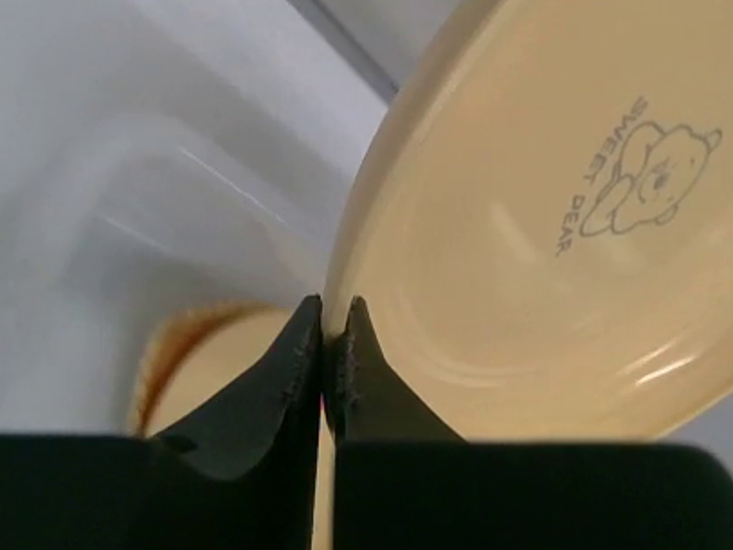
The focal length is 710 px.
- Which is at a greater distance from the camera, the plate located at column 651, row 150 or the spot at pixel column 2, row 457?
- The more distant is the plate located at column 651, row 150.
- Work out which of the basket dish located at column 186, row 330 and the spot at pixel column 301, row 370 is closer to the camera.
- The spot at pixel column 301, row 370 sits closer.
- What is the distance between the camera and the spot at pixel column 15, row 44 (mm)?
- Estimated at 367 mm.
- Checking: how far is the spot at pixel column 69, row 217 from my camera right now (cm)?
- It's 40.1 cm away.
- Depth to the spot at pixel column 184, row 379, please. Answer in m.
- It's roughly 0.429 m from the lens.
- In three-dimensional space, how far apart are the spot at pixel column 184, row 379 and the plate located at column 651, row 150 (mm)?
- It comes to 327 mm.
